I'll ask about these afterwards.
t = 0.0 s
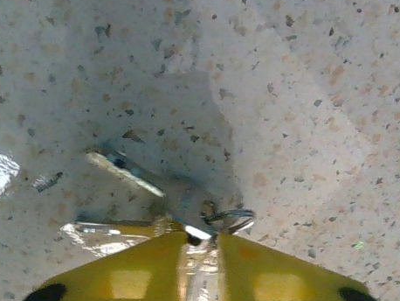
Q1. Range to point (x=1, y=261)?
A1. 9.4 centimeters.

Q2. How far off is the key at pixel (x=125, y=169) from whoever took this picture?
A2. 9.0 centimeters.

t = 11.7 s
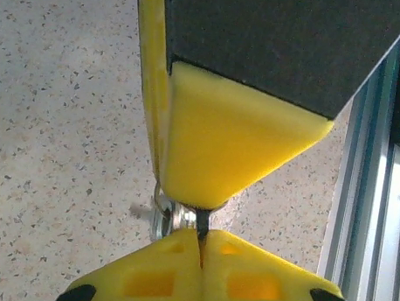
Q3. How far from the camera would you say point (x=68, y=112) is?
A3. 22.3 centimeters.

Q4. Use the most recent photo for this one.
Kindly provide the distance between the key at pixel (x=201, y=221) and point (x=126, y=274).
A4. 2.7 centimeters.

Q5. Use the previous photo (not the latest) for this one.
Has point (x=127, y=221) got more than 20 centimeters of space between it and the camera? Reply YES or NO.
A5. NO.

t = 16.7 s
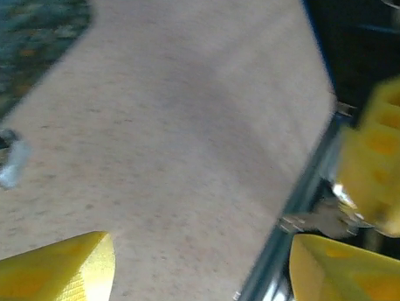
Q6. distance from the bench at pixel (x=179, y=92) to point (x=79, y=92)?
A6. 11.1 centimeters.

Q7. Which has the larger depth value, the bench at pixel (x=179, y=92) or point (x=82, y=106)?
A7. The bench at pixel (x=179, y=92).

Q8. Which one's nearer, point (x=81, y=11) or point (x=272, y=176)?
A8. Point (x=81, y=11).

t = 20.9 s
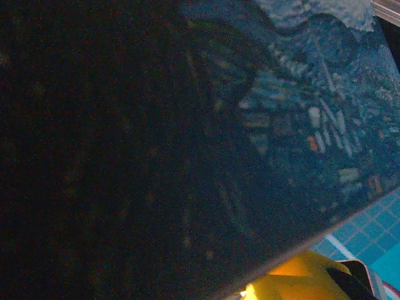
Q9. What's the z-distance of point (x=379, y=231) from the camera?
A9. 57.5 centimeters.

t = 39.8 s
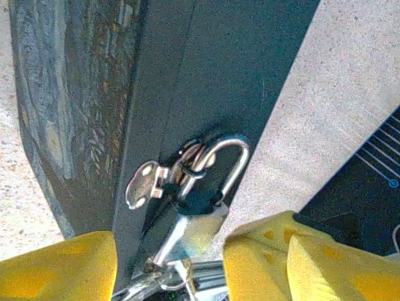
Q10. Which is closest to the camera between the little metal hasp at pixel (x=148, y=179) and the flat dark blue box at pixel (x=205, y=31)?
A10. The flat dark blue box.

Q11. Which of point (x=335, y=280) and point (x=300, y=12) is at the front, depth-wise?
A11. Point (x=335, y=280).

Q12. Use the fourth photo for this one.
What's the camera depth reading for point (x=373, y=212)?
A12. 58.0 centimeters.

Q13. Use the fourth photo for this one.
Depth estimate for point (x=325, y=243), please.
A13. 62.4 centimeters.

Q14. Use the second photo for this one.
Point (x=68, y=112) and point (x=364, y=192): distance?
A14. 26.5 centimeters.

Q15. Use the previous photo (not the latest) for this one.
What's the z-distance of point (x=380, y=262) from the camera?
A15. 56.7 centimeters.

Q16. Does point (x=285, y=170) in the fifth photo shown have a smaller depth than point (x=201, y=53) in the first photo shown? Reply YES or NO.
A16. NO.

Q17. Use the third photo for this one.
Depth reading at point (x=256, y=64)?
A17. 45.8 centimeters.

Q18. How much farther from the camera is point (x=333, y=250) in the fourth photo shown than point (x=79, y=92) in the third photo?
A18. 35.9 centimeters.

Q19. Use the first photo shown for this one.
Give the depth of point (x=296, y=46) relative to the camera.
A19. 8.6 centimeters.

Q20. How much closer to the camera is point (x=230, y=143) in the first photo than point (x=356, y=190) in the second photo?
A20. 22.1 centimeters.

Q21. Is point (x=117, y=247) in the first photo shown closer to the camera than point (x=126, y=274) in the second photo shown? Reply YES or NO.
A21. NO.

